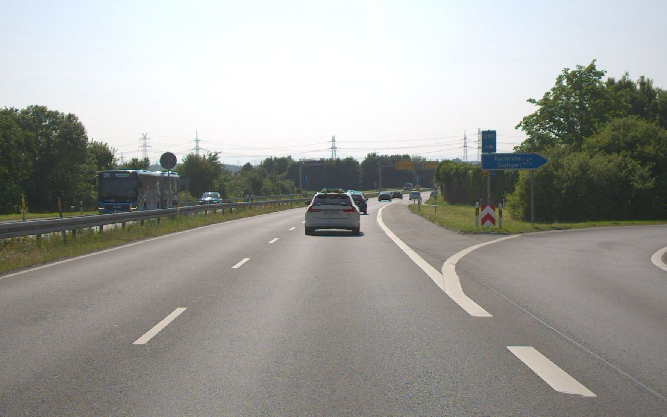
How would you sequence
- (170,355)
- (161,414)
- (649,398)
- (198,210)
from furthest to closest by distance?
(198,210)
(170,355)
(649,398)
(161,414)

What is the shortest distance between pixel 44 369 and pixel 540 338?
5.18m

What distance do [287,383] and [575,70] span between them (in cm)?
6768

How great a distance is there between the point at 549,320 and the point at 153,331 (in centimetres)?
470

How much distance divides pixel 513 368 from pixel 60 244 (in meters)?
22.4

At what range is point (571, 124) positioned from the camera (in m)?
74.1

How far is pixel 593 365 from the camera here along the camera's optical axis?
11.5 m

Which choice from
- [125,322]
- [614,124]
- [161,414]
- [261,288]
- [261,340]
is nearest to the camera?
[161,414]

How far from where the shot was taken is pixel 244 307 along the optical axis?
54.5 feet

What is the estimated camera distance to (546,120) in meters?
76.1

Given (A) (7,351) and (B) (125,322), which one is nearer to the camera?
(A) (7,351)

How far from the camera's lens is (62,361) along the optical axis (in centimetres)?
1131

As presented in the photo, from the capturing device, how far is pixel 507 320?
1519 cm

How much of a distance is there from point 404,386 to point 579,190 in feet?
178

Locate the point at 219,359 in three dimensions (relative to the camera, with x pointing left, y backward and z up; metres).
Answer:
(1.02, -11.53, -1.34)

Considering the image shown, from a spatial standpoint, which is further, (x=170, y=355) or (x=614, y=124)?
(x=614, y=124)

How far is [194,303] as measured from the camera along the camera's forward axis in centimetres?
1706

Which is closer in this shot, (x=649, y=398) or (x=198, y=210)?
(x=649, y=398)

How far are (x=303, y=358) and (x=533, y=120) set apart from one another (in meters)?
65.7

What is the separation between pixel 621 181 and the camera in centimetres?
6330

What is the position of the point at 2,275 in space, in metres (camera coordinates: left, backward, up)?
(5.83, -22.68, -1.16)

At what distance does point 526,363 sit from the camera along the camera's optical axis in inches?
449

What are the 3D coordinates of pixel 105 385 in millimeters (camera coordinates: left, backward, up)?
(1762, -9992, -1365)
